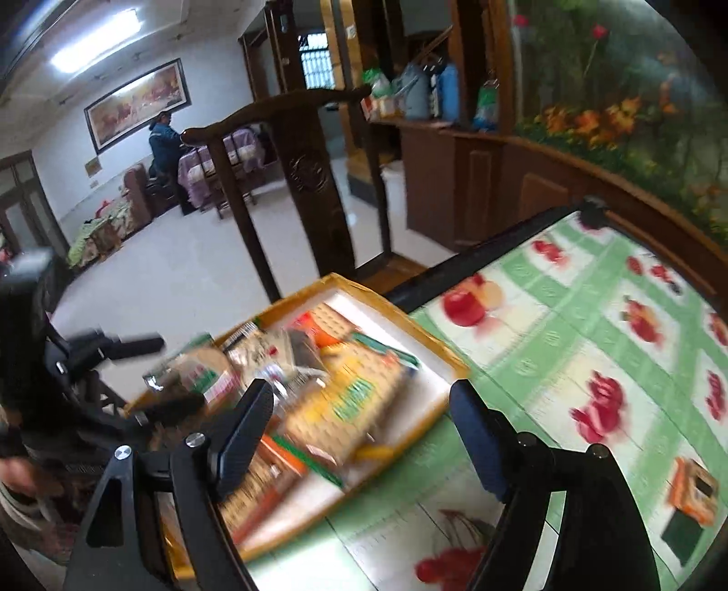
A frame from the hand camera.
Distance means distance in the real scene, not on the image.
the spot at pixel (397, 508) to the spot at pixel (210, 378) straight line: 17.6 cm
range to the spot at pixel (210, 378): 18.9 cm
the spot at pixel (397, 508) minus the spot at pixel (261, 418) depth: 7.5 cm
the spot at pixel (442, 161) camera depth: 124.5 cm
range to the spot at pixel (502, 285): 32.4 cm
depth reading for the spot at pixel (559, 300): 29.3 cm
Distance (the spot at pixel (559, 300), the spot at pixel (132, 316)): 241.6 cm
